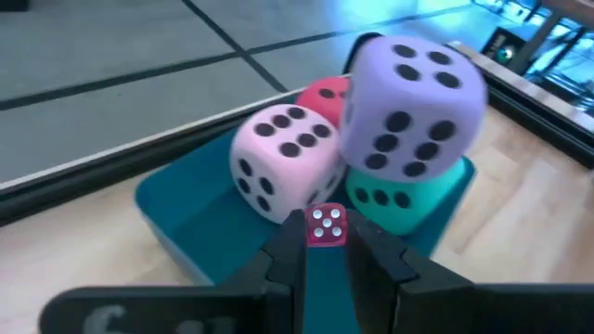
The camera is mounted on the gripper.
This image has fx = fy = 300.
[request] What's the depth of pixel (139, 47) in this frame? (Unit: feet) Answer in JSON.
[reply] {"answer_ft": 6.3}
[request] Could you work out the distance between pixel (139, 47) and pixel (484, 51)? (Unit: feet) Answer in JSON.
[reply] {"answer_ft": 7.5}
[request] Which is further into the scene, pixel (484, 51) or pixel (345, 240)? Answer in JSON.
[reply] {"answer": "pixel (484, 51)"}
